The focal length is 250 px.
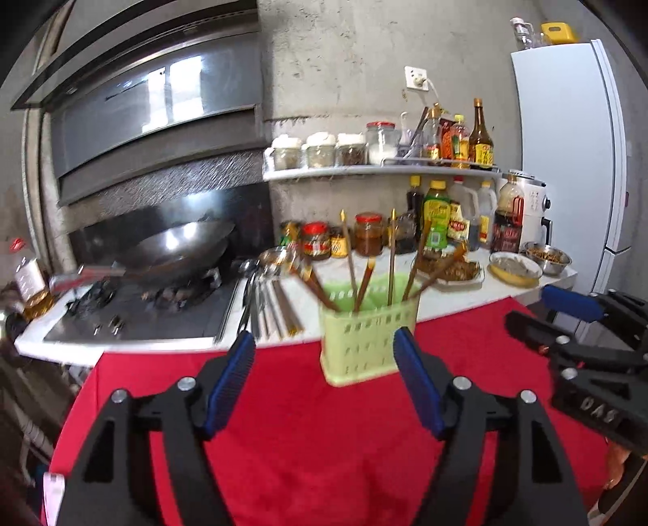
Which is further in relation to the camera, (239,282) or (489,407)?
(239,282)

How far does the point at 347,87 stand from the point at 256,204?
0.49 m

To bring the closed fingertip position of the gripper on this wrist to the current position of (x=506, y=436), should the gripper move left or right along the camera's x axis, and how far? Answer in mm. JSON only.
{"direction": "right", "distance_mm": 65}

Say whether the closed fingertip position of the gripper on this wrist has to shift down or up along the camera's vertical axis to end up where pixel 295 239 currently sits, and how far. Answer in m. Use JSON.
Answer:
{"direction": "up", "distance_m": 0.135}

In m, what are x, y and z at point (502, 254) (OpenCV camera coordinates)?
(0.570, -0.057, 0.642)

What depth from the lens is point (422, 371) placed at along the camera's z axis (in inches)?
3.28

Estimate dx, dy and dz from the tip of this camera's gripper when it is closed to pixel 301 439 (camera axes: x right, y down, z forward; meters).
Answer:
(-0.028, 0.180, 0.138)

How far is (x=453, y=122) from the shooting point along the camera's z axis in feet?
2.12

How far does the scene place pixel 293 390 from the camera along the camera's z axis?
0.34m

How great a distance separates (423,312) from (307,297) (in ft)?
0.90

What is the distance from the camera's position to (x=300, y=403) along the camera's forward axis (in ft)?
1.06

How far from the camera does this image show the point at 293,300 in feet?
1.93

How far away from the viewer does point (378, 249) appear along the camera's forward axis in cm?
79.3

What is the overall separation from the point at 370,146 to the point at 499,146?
2.111ft

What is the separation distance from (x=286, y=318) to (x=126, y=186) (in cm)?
74.1

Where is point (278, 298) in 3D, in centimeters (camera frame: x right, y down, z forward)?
(-11.0, 6.3, 59.8)

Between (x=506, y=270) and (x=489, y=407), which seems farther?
(x=506, y=270)

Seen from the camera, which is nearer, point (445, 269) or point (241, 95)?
point (445, 269)

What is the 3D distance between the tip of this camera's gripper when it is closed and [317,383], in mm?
265

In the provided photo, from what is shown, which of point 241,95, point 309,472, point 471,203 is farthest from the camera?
point 471,203

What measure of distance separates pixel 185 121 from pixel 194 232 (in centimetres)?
35.3

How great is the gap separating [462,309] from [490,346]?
13.1 centimetres

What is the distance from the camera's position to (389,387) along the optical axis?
0.34 m

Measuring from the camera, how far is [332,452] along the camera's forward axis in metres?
0.25

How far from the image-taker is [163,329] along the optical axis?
0.47m

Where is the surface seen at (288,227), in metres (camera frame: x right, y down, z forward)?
(-0.104, -0.139, 0.748)

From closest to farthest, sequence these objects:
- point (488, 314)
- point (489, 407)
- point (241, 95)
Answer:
1. point (489, 407)
2. point (488, 314)
3. point (241, 95)
